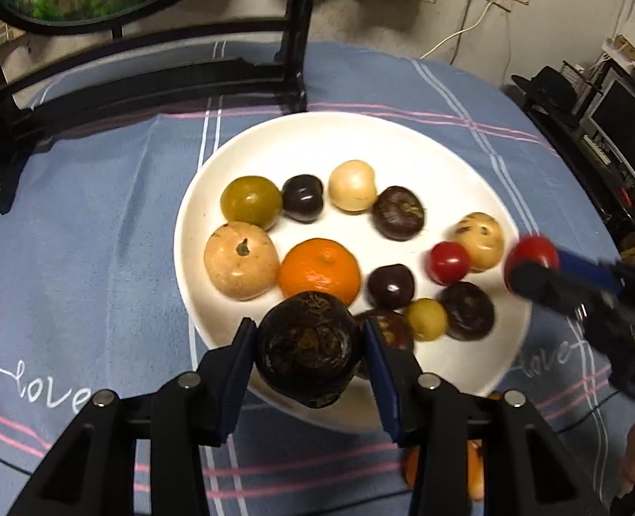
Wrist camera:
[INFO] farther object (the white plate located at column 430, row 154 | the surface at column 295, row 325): The white plate located at column 430, row 154.
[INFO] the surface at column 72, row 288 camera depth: 6.2 inches.
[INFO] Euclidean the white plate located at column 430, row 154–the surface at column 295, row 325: 8.6 inches.
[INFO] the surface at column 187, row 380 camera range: 3.0 inches.
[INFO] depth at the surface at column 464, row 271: 7.4 inches.
